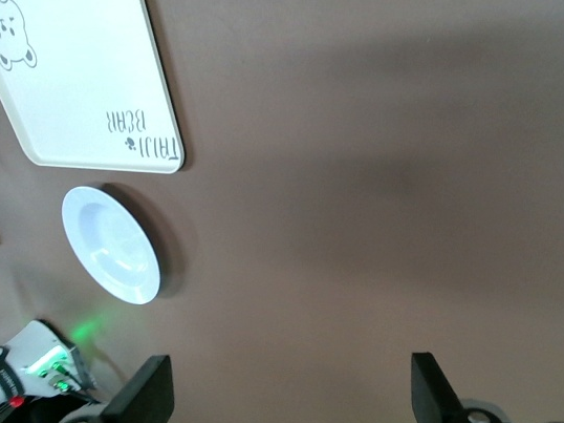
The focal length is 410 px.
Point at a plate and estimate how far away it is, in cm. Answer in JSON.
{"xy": [109, 241], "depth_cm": 70.3}
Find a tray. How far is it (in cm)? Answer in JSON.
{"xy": [71, 57], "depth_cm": 55.6}
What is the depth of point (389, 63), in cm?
36.8
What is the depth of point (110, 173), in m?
0.634
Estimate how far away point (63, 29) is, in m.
0.541
